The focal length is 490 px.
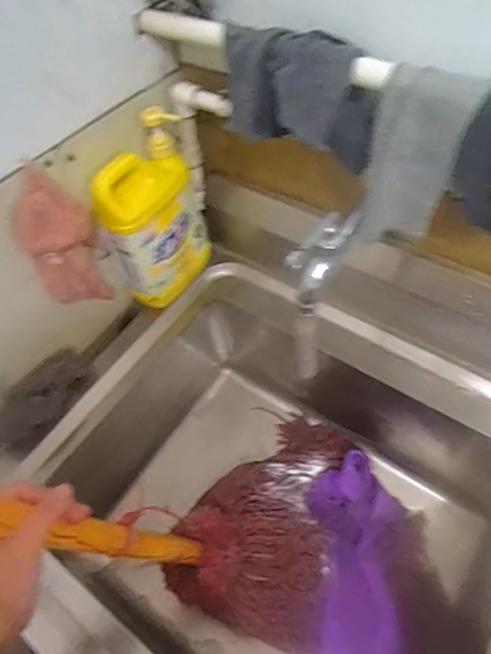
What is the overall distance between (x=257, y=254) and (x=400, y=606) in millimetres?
565

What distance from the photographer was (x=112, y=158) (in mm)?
592

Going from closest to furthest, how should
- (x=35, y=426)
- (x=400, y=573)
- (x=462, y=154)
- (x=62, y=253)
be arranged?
(x=462, y=154)
(x=62, y=253)
(x=35, y=426)
(x=400, y=573)

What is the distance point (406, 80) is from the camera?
1.390 feet

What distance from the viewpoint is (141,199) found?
59.3 centimetres

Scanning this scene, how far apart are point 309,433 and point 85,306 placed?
422 millimetres

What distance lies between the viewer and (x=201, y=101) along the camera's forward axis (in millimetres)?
588

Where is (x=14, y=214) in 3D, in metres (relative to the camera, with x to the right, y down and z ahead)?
(-0.250, -0.121, 0.521)

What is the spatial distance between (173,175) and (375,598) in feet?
2.027

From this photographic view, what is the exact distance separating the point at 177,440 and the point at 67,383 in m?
0.254

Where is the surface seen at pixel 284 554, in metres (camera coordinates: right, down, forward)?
(0.053, 0.314, 0.698)

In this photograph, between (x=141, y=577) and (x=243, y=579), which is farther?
(x=141, y=577)

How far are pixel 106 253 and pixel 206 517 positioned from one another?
0.385 m

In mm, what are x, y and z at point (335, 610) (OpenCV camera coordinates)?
(117, 370, 666)

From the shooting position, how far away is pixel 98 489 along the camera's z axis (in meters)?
0.785

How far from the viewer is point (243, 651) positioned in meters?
0.703

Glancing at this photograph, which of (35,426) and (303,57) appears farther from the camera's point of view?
(35,426)

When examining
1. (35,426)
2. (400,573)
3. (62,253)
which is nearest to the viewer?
(62,253)

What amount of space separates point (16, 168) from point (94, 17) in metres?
0.173

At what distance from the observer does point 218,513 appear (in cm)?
69.7

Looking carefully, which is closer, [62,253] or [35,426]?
[62,253]

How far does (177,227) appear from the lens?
0.656 metres

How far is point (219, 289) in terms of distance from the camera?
2.520 feet
